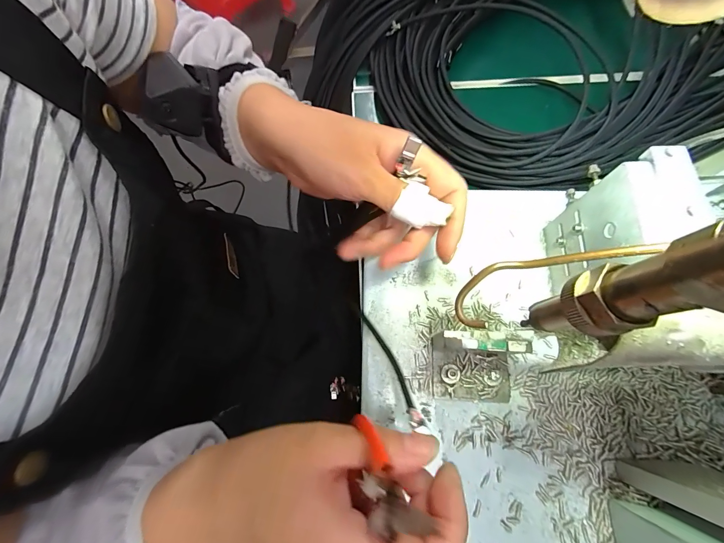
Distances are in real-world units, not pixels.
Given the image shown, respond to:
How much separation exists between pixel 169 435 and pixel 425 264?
0.675 ft

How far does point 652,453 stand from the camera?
0.204 meters

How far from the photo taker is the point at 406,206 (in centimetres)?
18.9

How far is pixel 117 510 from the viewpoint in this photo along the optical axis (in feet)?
0.565

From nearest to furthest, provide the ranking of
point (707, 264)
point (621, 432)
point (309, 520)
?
point (707, 264) < point (309, 520) < point (621, 432)

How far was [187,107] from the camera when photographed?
0.672ft

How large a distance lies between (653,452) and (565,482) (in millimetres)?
59

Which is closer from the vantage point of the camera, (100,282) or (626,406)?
(100,282)

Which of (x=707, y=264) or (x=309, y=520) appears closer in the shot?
(x=707, y=264)

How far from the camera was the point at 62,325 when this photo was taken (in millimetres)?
177

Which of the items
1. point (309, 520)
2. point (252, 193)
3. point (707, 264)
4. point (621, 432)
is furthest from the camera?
point (252, 193)

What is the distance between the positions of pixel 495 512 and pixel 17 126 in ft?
1.064

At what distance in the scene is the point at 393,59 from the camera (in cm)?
29.6

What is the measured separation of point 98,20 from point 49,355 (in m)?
0.189

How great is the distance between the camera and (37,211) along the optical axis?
16.6cm

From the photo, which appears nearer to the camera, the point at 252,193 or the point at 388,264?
the point at 388,264

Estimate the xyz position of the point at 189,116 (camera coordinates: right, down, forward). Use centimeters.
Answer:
(-10.9, -9.9, 20.9)

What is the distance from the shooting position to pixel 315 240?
18.47 inches

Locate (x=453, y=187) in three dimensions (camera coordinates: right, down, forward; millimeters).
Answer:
(52, -48, 187)

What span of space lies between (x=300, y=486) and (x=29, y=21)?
0.233 metres

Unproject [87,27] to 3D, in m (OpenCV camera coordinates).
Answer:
(-0.150, -0.134, 0.180)

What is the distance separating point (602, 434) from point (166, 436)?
277mm

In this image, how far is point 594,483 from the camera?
20.0cm
